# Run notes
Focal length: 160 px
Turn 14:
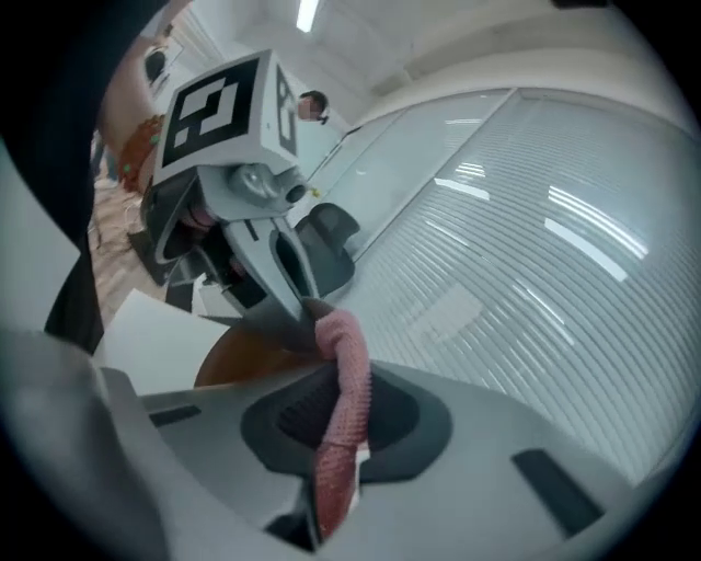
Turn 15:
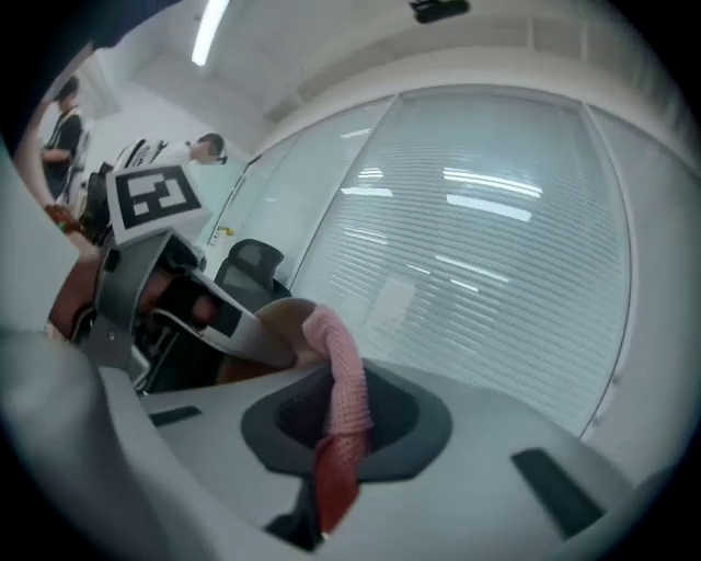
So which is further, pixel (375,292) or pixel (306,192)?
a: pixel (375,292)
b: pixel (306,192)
b
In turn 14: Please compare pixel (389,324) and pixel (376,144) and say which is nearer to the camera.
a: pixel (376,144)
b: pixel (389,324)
b
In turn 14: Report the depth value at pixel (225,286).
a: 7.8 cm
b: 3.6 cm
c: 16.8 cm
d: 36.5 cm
a
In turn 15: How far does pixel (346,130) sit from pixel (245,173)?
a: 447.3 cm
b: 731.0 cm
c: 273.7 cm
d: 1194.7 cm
c
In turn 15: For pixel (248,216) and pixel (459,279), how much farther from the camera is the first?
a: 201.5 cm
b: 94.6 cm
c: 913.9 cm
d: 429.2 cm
b
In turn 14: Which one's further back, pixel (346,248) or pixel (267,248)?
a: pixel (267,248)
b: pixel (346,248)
b
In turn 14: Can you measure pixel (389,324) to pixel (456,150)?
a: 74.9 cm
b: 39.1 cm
a
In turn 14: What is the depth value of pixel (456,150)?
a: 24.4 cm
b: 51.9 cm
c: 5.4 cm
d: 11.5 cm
b
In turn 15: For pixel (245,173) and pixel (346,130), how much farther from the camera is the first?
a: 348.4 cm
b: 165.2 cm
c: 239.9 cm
b
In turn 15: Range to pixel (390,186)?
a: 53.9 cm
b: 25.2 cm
a
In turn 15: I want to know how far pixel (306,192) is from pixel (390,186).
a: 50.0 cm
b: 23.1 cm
a
